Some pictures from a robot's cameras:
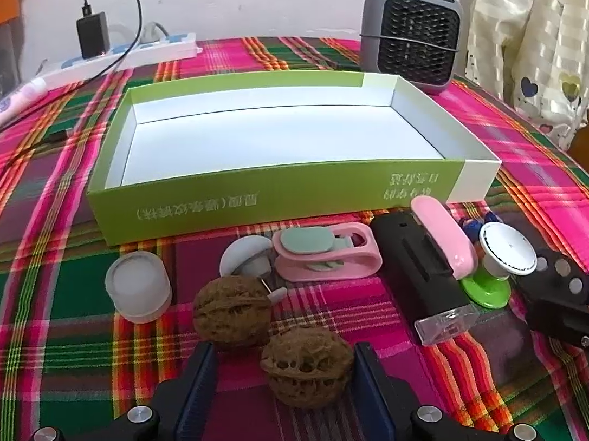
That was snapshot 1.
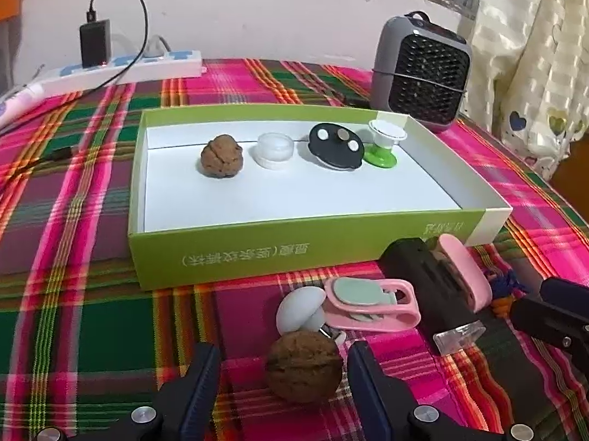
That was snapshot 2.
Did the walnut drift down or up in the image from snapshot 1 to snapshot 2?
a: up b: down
a
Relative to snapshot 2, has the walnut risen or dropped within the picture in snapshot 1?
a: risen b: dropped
b
